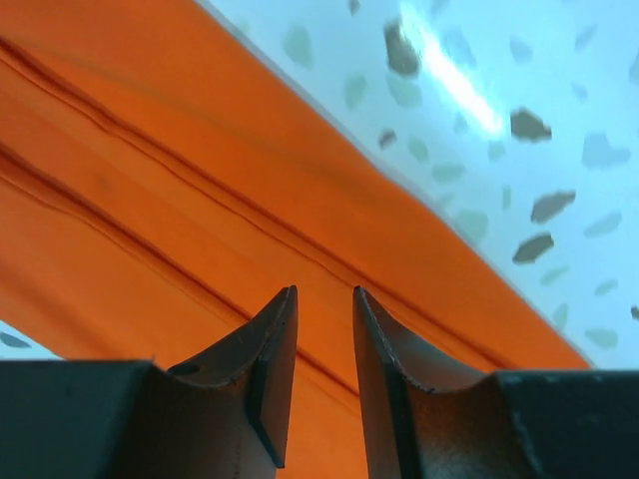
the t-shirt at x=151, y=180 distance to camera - 19.3 centimeters.
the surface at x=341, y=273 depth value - 21.1 centimeters.
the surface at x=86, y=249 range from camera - 21.6 centimeters.
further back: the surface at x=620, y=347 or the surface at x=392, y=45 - The surface at x=620, y=347.
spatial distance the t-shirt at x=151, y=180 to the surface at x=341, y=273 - 10.7 centimeters.
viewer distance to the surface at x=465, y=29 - 15.0 centimeters.
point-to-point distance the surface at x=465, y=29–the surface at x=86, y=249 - 21.6 centimeters.
